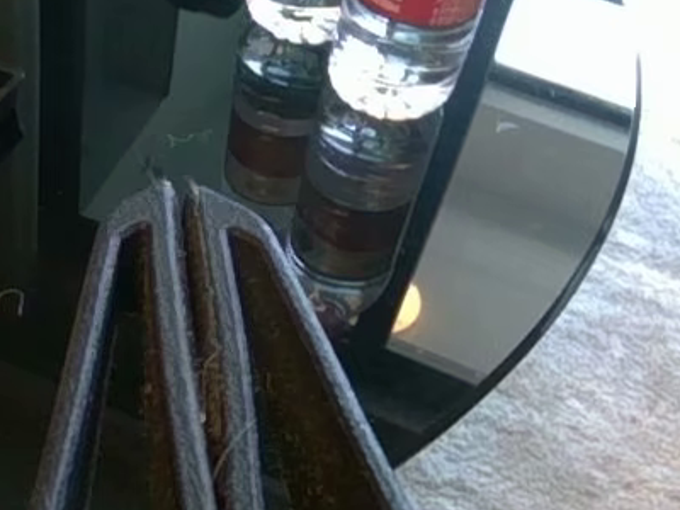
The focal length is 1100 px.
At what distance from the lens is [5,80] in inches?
20.58

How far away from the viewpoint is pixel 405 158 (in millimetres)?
564

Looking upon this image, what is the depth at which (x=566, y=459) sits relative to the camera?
101.1 cm

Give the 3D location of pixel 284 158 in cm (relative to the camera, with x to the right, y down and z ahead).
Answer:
(-2.9, -4.7, 54.7)

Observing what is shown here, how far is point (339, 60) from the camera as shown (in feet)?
1.871

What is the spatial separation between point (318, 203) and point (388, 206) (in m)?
0.033

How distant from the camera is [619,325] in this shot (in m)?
1.130

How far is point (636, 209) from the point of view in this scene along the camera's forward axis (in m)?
1.254

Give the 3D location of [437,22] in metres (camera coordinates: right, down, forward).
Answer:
(0.042, -0.107, 0.528)

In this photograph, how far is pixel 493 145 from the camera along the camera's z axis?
0.586 m

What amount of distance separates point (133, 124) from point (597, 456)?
0.624 m

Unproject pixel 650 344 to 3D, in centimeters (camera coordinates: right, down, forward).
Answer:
(28.3, 8.5, 112.0)

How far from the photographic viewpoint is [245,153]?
1.788ft

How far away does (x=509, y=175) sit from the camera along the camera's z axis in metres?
0.571

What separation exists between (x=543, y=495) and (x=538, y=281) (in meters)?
0.501
